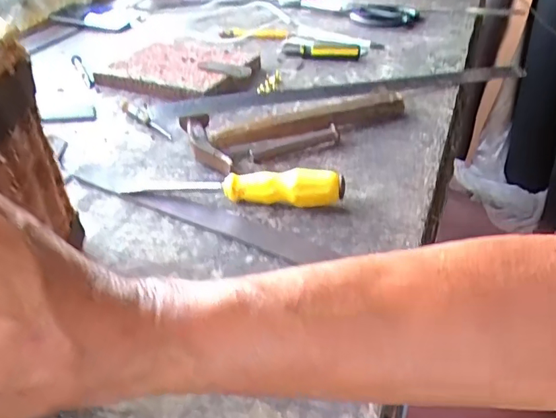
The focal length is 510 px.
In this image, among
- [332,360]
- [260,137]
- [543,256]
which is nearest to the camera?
[332,360]

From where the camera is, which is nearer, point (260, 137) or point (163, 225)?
point (163, 225)

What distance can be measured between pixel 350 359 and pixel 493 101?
1799 millimetres

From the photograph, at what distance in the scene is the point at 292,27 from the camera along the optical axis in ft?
3.068

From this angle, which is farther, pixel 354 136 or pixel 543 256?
pixel 354 136

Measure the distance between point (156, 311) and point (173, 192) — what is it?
0.972ft

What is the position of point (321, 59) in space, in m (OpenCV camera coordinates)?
(0.064, -0.222, 0.758)

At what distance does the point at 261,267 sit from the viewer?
388 millimetres

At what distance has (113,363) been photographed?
6.57 inches

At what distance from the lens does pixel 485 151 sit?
2011 mm

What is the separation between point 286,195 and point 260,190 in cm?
2.3

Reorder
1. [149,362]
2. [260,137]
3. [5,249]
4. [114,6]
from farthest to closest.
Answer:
[114,6], [260,137], [149,362], [5,249]

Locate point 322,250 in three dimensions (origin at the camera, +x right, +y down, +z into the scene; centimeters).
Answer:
(3.5, 3.3, 40.0)

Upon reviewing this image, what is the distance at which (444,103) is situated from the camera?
0.621 meters

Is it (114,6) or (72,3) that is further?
(114,6)

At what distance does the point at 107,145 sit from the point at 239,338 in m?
0.423

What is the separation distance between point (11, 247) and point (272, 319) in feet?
0.301

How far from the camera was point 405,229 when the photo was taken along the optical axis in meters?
0.423

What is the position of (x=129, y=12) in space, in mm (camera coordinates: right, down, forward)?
(-306, -403, 1048)

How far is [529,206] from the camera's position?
6.139 feet

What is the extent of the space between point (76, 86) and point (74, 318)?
0.620 m

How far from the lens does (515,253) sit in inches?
9.38

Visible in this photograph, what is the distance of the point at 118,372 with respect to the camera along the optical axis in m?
0.169
